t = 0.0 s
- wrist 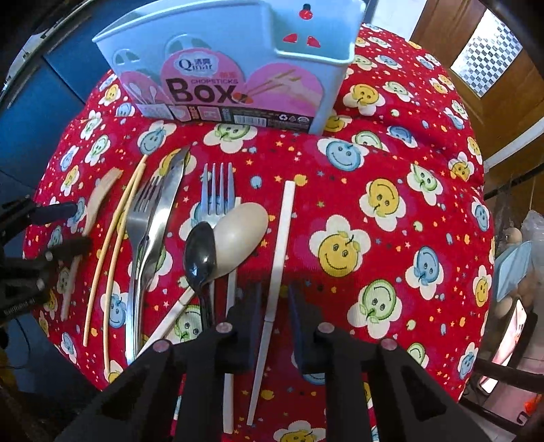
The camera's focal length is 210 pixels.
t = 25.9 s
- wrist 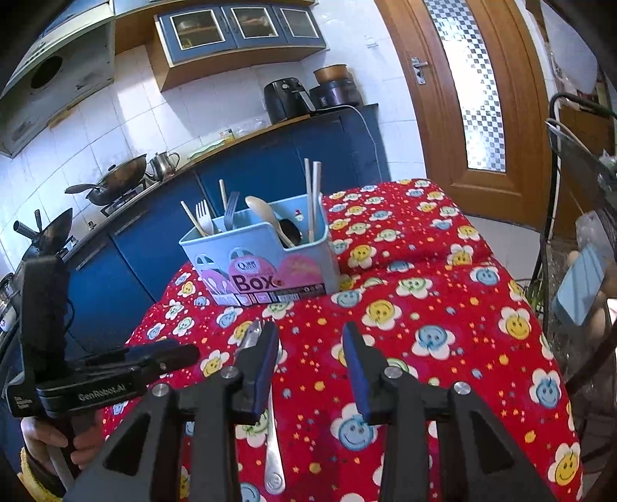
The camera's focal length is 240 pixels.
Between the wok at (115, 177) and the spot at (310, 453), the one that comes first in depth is the spot at (310, 453).
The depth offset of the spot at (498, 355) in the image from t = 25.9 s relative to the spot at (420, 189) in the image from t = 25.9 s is -29 cm.
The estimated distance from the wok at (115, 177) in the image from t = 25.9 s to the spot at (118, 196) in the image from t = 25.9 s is 11 cm.
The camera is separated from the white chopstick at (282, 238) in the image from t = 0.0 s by 13 cm.
